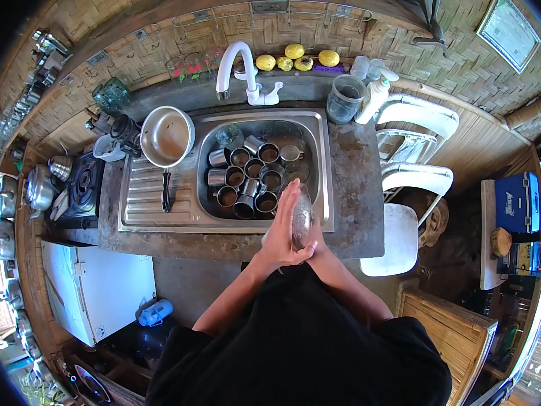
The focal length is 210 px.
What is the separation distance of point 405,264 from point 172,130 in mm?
1218

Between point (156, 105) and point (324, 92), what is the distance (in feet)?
1.859

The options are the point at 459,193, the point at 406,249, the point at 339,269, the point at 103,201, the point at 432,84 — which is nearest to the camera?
the point at 339,269

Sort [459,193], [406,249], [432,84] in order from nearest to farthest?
1. [432,84]
2. [406,249]
3. [459,193]

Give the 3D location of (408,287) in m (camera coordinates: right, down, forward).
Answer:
(0.950, 0.582, 1.120)

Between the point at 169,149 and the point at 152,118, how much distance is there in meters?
0.130

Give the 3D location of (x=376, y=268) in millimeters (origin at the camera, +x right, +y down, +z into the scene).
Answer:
(536, 330, 922)

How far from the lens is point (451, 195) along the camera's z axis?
104.9 cm

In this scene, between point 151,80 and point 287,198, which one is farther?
point 151,80

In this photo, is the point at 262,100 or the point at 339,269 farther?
the point at 262,100

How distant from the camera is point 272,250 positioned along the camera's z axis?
0.409 meters

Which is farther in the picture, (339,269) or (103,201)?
(103,201)

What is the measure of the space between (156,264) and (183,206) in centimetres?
111.8

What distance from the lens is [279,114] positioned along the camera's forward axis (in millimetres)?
626

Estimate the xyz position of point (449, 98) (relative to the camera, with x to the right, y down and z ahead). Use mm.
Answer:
(668, -414, 491)

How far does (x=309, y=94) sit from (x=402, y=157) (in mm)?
536

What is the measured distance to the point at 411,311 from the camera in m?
0.988

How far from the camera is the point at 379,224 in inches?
21.76

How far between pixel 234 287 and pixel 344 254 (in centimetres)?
32.3

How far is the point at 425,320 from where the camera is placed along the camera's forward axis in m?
0.792

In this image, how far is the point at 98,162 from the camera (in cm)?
67.0

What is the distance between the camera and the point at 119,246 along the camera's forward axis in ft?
1.969

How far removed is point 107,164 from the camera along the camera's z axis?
0.657 meters
